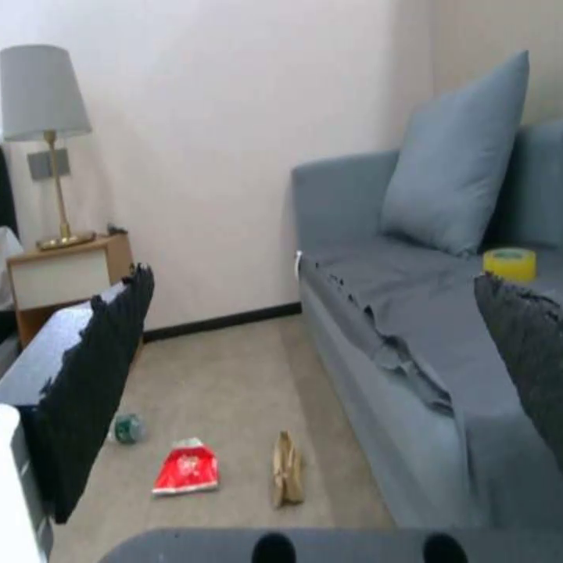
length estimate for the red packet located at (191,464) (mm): 149
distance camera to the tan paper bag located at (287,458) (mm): 958
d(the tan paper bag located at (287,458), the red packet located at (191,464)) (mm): 252
